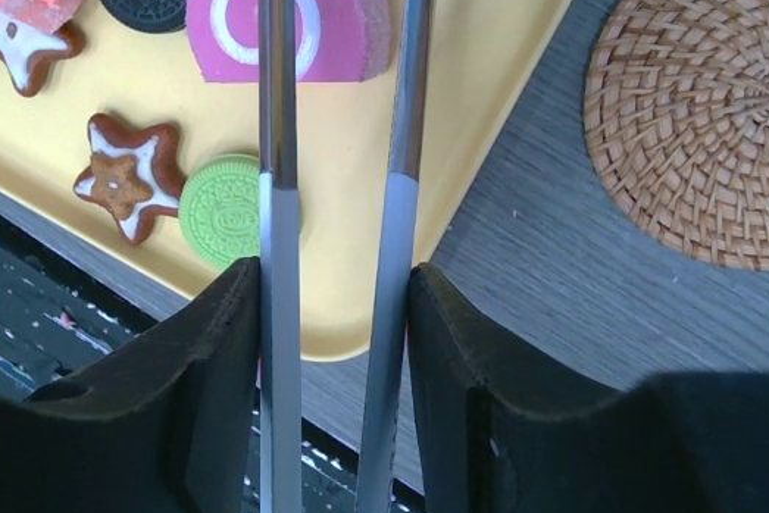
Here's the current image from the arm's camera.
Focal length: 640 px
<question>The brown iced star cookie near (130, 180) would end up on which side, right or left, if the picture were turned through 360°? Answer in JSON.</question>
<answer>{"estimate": "left"}</answer>
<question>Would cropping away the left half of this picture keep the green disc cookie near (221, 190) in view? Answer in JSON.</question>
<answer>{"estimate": "no"}</answer>
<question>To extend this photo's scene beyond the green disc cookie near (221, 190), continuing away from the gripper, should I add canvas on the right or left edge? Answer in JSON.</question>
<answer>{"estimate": "left"}</answer>
